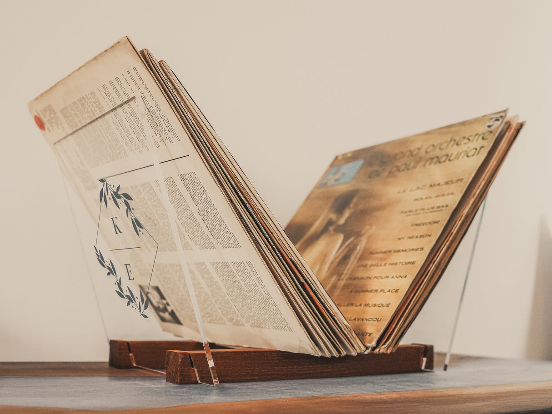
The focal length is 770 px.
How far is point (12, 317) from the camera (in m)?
0.80
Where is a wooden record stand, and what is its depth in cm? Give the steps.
Location: (259, 362)
Edge pixels: (109, 358), (431, 365)
Size in the image = sqrt((431 - 109)^2 + (365 - 358)^2) = 322 px
Actual size: about 27.5 cm
Depth = focal length * actual size / size in the image = 770 * 27.5 / 322 = 65.8 cm
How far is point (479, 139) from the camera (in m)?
0.72
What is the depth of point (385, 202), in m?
0.79
